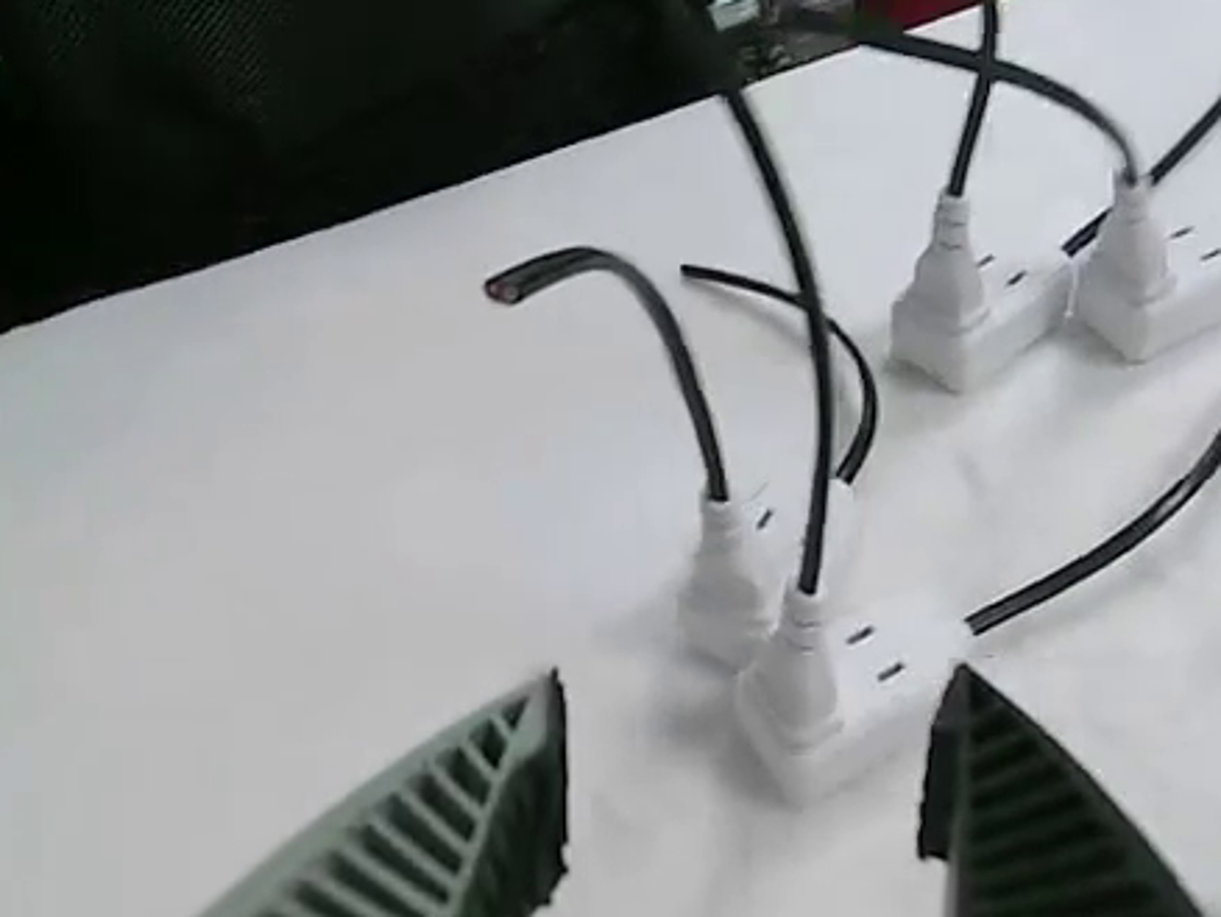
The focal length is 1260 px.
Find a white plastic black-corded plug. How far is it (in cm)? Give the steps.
Location: (965, 313)
Endpoints: (915, 270), (1039, 339)
Span in pixels = sqrt((1039 - 915)^2 + (339 - 270)^2) = 142 px
Physical span ≈ 3.6 cm
Depth = focal length * physical span / span in pixels = 1260 * 3.6 / 142 = 31.9 cm
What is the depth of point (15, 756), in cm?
28.9
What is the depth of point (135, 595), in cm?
30.9
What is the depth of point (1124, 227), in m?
0.303
